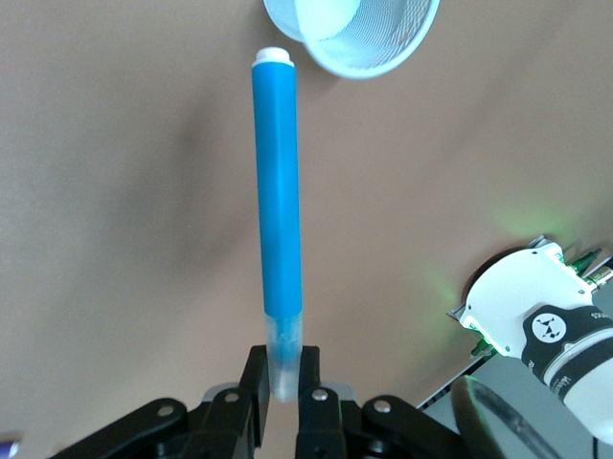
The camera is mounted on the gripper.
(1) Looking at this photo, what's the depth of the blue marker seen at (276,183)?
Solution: 12.8 cm or so.
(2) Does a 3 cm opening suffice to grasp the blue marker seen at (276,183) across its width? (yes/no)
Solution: Yes.
